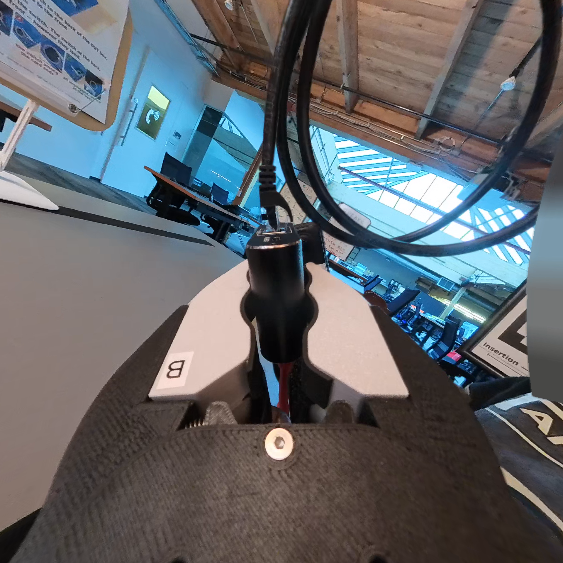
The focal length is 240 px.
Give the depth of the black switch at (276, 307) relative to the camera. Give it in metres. Looks like 0.097 m.
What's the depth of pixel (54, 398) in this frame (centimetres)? 14.3 cm, roughly.
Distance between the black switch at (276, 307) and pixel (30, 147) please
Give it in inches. About 204.7 in, straight-line.
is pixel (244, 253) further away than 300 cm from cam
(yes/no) yes
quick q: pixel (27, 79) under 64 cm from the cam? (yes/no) yes
